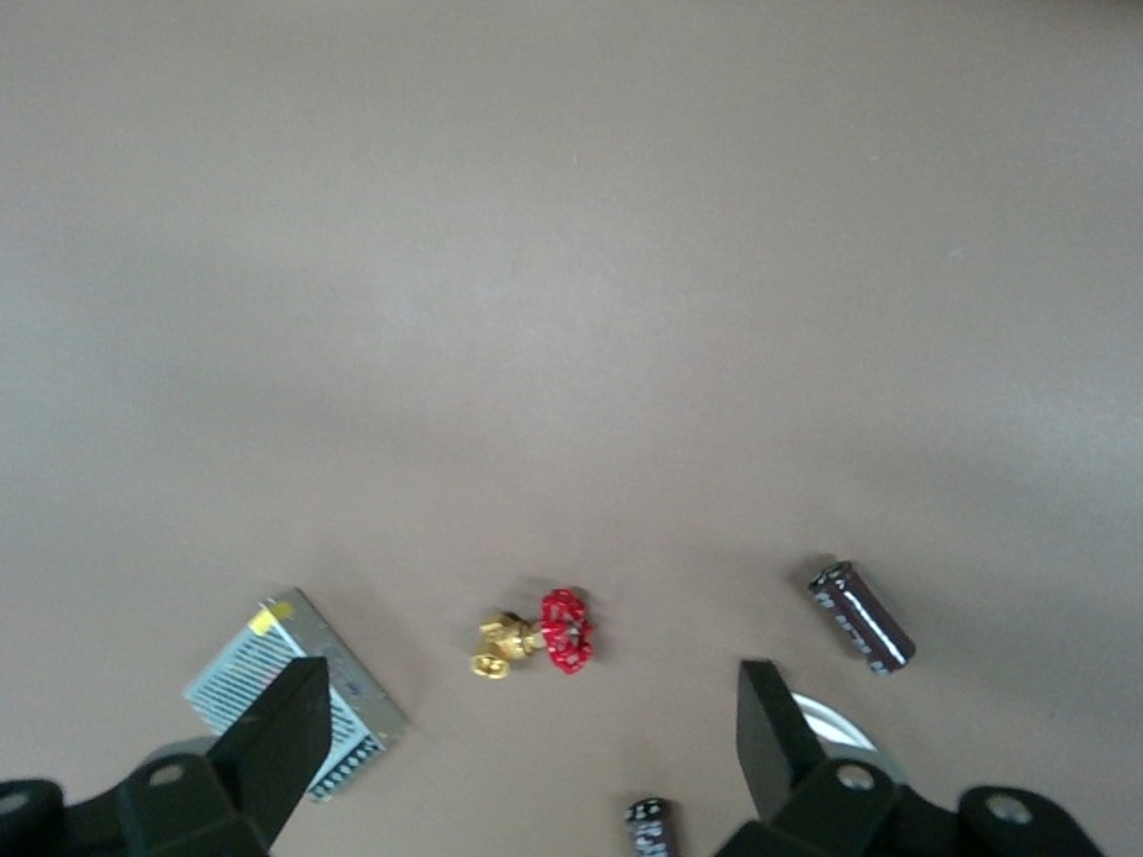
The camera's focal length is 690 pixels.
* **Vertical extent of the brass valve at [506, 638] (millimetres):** 38
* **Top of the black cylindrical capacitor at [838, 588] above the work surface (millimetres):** 28
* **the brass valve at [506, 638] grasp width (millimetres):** 32
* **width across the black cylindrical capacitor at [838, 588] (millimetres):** 24
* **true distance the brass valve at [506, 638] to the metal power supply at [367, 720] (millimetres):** 118
